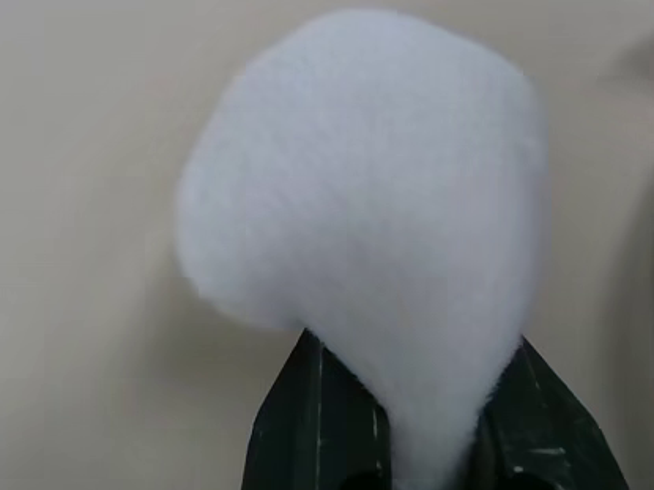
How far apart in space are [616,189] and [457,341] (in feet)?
0.21

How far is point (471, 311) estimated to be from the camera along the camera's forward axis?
0.209ft

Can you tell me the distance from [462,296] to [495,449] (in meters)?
0.01

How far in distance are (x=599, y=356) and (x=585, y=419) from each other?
3.7cm

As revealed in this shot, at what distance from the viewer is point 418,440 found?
0.06 m

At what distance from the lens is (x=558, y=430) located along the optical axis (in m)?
0.06

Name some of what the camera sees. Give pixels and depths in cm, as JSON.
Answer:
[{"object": "white fluffy tuft", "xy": [364, 188], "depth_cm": 6.4}]

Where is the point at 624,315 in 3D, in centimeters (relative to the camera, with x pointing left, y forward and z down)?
(-4.9, 10.0, 1.2)

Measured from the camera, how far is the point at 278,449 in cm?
6.1

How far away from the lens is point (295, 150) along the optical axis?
0.07 metres

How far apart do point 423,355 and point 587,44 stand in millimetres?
91

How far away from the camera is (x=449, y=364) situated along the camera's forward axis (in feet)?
0.21

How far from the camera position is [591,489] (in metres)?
0.06

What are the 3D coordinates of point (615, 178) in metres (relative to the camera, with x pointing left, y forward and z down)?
(-0.053, 0.112, -0.012)

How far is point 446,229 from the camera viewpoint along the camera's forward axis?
2.50 inches
